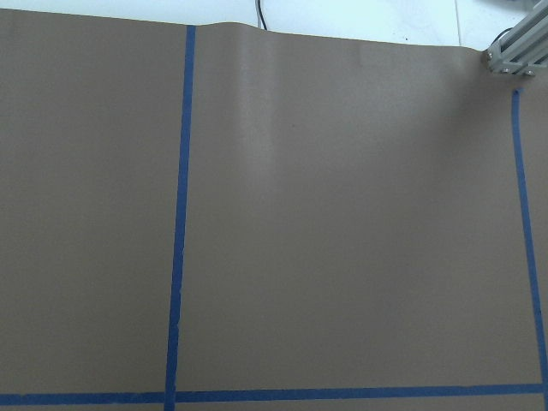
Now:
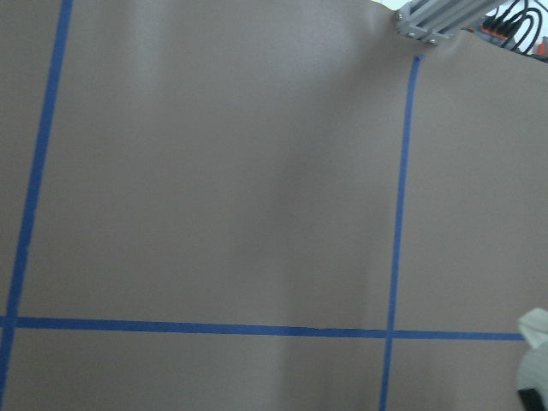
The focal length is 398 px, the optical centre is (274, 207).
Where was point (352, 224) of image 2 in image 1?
[481, 269]
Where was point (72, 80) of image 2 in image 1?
[200, 168]
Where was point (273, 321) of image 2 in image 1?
[415, 381]
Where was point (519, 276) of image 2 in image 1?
out of view
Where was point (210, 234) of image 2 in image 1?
[338, 294]
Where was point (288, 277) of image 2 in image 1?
[424, 332]
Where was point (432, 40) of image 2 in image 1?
[529, 72]
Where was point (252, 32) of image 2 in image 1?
[349, 98]
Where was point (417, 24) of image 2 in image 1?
[510, 60]
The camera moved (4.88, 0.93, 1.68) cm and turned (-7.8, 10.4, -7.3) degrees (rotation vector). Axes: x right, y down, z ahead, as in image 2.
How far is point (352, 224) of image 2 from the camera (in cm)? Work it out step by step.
In image 1: (481, 269)
Lens distortion: small
With the camera's turn undone = (481, 269) rotated by (7.8, -10.4, 7.3) degrees = (389, 231)
Shift in x = 389 - 352 = 37 px
Pixels from centre = 389 - 274 = 115 px
Depth = (focal length * move right - pixels from centre * move ahead) / shift = (398 * 4.88 - 115 * 1.68) / 37 = (1942.24 - 193.2) / 37 = 1749.04 / 37 = 47.3 cm
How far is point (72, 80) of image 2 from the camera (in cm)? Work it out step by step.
In image 1: (200, 168)
Lens distortion: small
With the camera's turn undone = (200, 168) rotated by (7.8, -10.4, 7.3) degrees = (129, 94)
Shift in x = 129 - 72 = 57 px
Pixels from centre = 129 - 274 = -145 px
Depth = (focal length * move right - pixels from centre * move ahead) / shift = (398 * 4.88 - (-145) * 1.68) / 57 = (1942.24 - (-243.6)) / 57 = 2185.84 / 57 = 38.3 cm
